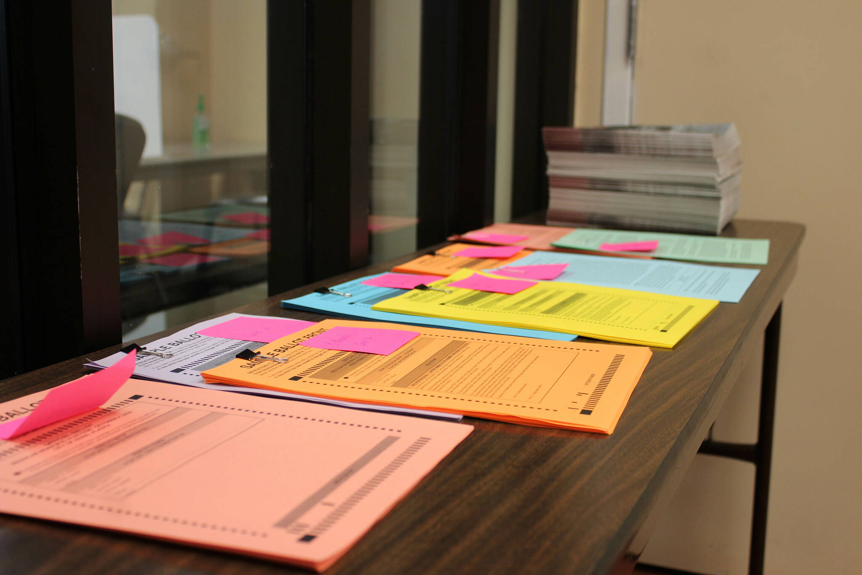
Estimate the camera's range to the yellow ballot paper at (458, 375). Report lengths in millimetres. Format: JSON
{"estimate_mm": 773}
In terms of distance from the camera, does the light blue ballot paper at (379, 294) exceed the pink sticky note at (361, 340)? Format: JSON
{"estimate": true}
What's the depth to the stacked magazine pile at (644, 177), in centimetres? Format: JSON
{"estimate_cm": 141.1}
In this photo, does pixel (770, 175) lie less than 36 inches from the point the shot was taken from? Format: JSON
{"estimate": false}
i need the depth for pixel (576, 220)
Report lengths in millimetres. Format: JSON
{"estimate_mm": 1482}
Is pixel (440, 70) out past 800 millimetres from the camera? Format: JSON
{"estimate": true}
